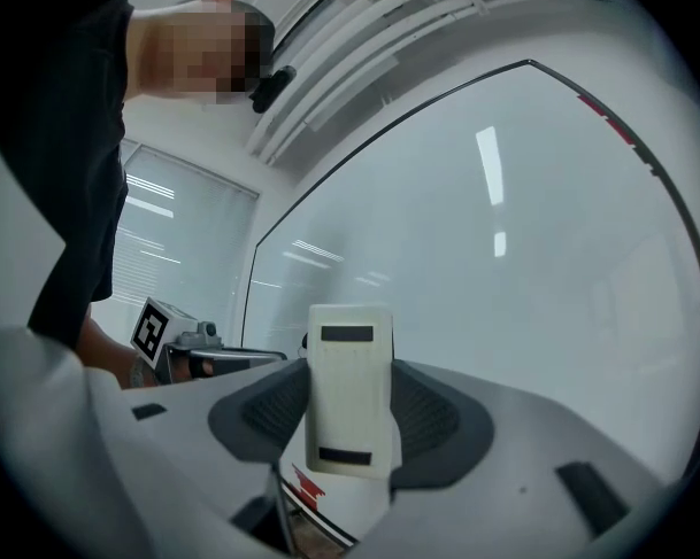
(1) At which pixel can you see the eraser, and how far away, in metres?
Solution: (350,390), 0.102 m
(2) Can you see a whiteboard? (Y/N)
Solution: Y
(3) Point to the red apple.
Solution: This photo doesn't show any red apple.
